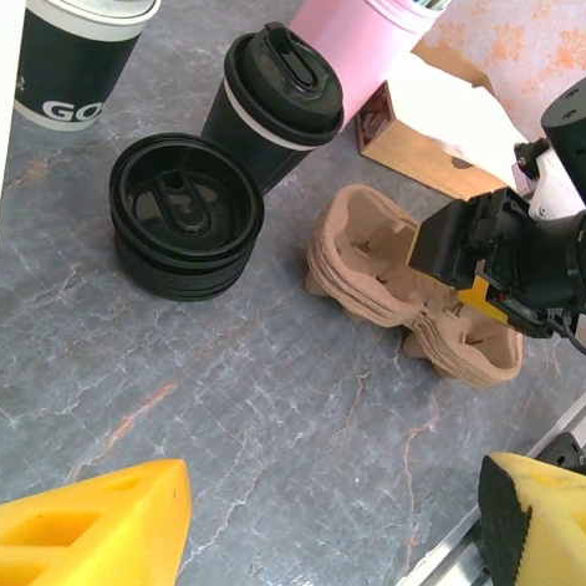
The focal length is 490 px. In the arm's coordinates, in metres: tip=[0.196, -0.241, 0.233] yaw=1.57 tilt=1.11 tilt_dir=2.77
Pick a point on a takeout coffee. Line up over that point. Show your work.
Takeout coffee: pixel (279, 103)
Going straight down, the gripper lands at: (84, 549)
Error right in the picture ≈ 0.032 m
Error up in the picture ≈ 0.243 m
Picture right, in the arm's axes = (cos(yaw), sin(yaw)) = (cos(1.57), sin(1.57)) = (0.001, 1.000)
Picture up, in the arm's axes = (-sin(yaw), cos(yaw)) = (-1.000, 0.001)
Move = error right * picture right + error up * picture up = 0.032 * (0.001, 1.000) + 0.243 * (-1.000, 0.001) = (-0.243, 0.032) m
New position = tip + move = (0.196, -0.241) + (-0.243, 0.032) = (-0.047, -0.209) m
Distance to move = sqrt((-0.243)^2 + 0.032^2) = 0.245 m
Lined up before the move (within 0.02 m)? 0.245 >= 0.02, so no
